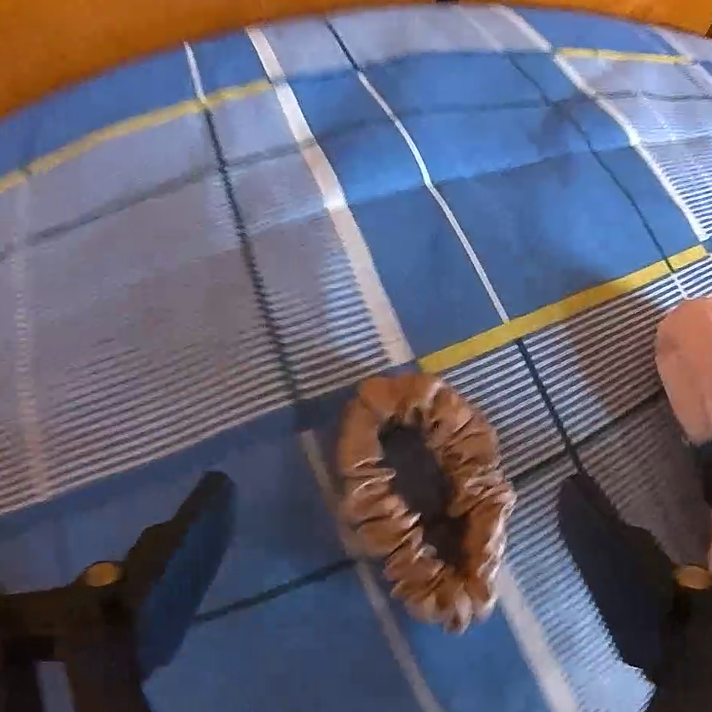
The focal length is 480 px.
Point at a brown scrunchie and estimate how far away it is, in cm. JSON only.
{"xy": [440, 592], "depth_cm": 11.5}
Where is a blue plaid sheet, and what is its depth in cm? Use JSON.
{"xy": [153, 279], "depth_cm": 15.6}
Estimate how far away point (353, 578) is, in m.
0.129
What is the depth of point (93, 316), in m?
0.147
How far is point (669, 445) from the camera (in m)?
0.160
